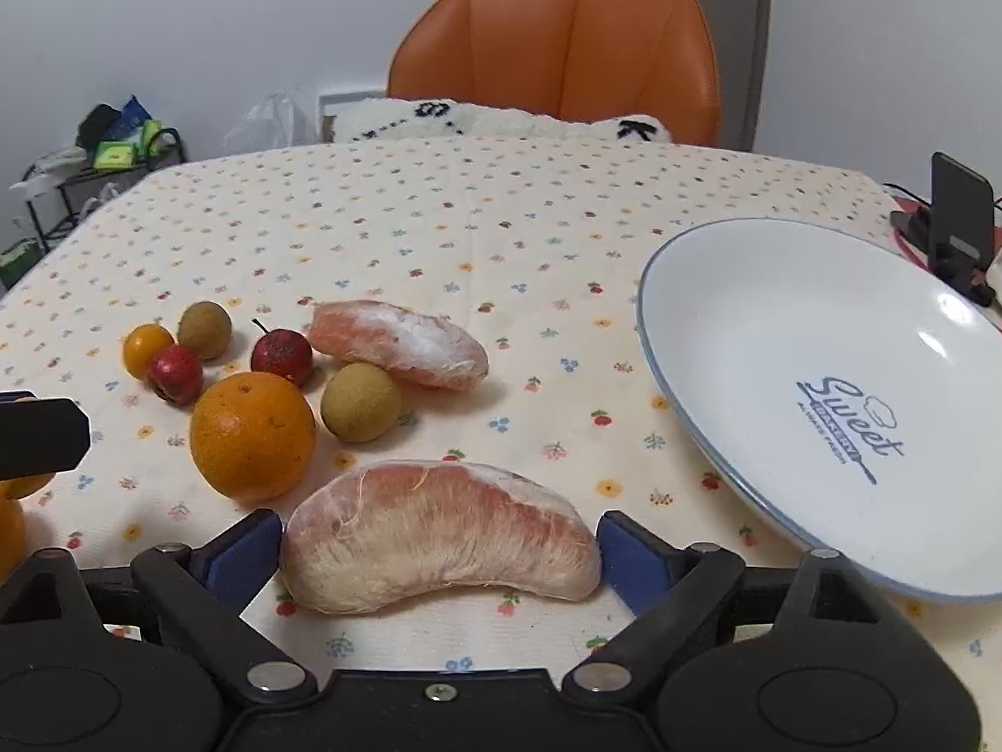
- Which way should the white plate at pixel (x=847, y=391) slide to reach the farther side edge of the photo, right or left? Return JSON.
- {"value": "left"}
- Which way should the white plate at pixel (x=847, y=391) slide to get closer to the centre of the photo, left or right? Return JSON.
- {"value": "left"}
